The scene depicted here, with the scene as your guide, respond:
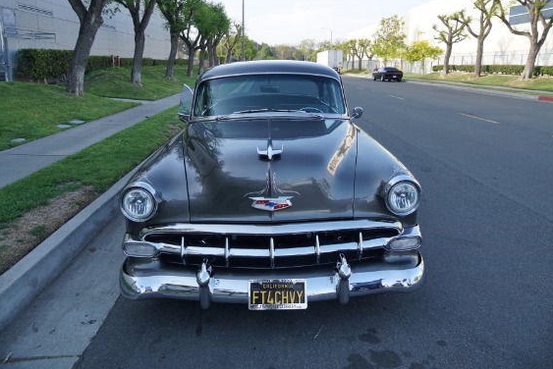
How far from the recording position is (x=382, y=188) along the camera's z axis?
3.05 m

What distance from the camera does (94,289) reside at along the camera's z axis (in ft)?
12.1

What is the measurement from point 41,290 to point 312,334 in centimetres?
212

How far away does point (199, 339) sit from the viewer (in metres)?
3.02

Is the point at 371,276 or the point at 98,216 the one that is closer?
the point at 371,276

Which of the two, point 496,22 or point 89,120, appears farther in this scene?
point 496,22

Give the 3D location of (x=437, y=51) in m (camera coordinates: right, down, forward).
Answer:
(17.19, -14.21, 51.11)

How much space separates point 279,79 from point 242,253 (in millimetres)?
2318

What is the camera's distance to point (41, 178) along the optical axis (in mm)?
6044

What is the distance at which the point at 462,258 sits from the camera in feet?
13.7

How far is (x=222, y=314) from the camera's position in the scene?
3291 mm

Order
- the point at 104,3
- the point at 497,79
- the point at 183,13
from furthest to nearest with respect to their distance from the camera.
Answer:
the point at 497,79 > the point at 183,13 > the point at 104,3

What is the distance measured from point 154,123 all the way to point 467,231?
8.26 m

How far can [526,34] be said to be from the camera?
99.8ft

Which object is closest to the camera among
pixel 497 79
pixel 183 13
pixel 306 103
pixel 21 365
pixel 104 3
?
pixel 21 365

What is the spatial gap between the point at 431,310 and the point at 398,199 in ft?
2.88

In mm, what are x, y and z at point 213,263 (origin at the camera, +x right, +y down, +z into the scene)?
(-388, 488, 2957)

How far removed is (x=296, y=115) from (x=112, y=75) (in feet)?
63.4

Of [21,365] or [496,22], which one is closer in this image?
[21,365]

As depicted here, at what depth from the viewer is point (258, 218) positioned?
2.91 m

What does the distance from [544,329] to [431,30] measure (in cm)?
6325

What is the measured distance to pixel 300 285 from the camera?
111 inches

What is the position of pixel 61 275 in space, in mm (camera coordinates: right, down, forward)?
(-1774, 749, 3945)
